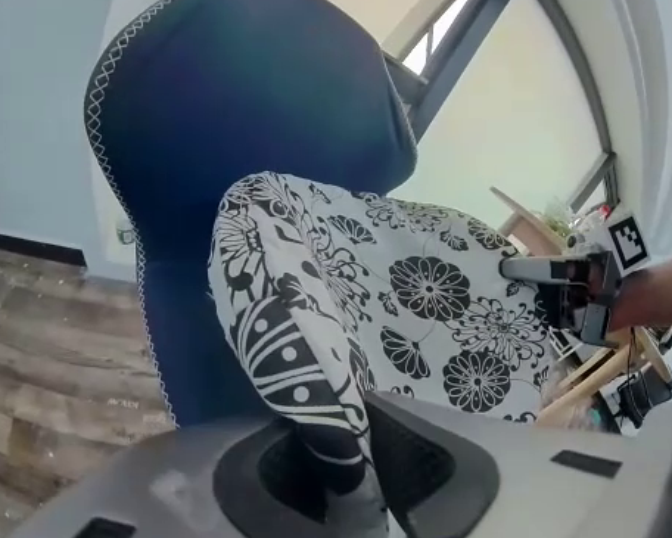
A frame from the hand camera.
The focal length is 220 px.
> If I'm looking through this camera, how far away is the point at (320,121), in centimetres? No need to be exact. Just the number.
26
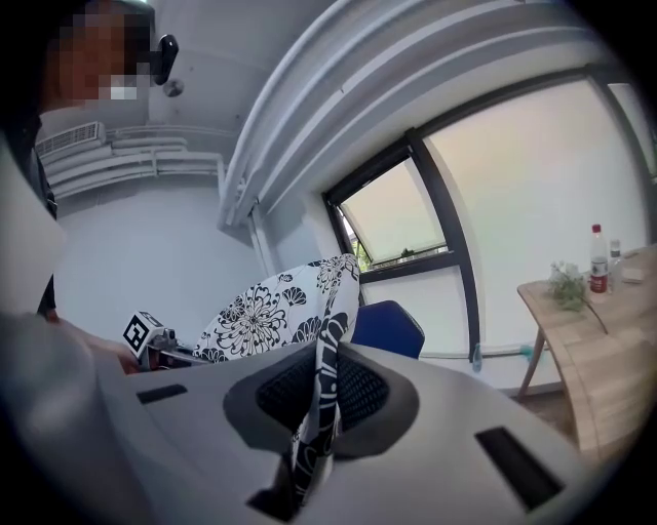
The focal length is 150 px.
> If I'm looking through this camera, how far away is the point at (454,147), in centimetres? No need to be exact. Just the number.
60
